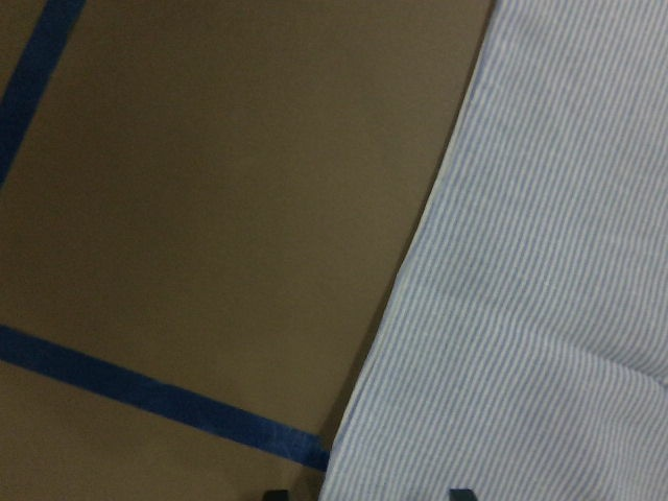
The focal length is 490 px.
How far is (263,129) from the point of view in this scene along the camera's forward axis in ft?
0.500

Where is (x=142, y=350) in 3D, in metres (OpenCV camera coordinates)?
(-0.058, 0.029, 0.148)

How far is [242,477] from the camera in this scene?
0.499ft

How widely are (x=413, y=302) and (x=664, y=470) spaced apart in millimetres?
109

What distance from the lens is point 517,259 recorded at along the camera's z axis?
0.530 feet

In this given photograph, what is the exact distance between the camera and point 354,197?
0.513 feet

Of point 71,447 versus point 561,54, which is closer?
point 71,447

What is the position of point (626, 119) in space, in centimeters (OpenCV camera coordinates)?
(10.2, -4.7, 16.8)

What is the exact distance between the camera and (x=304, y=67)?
6.07 inches

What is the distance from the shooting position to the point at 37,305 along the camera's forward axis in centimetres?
14.4

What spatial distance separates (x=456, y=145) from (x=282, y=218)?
0.062 m

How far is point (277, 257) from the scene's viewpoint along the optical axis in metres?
0.153

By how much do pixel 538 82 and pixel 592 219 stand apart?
0.165 ft

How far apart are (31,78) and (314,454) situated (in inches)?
5.65

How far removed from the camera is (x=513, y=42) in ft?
0.534

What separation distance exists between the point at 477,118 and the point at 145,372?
0.133 meters

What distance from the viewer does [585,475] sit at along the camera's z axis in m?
0.163

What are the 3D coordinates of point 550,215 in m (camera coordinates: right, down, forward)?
(0.073, -0.013, 0.164)

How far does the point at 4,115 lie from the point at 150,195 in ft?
0.157
